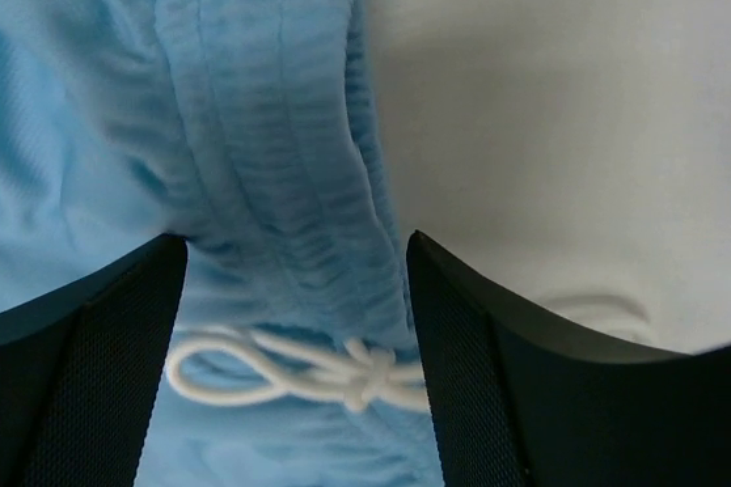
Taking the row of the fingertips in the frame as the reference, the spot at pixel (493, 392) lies below it.
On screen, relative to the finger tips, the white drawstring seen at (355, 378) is lower.
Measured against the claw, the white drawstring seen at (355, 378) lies right.
